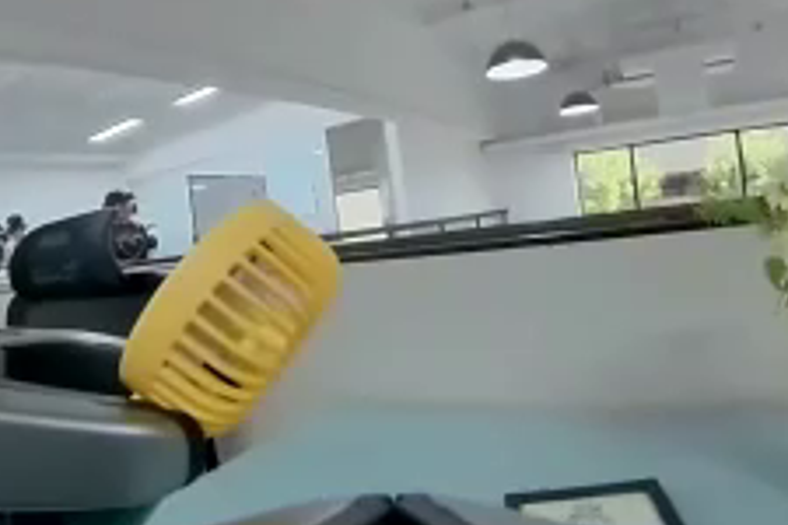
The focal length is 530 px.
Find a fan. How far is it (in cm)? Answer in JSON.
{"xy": [211, 316], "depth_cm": 13.6}
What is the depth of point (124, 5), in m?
3.06
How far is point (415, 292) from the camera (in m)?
0.82
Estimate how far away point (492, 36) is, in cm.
537.0
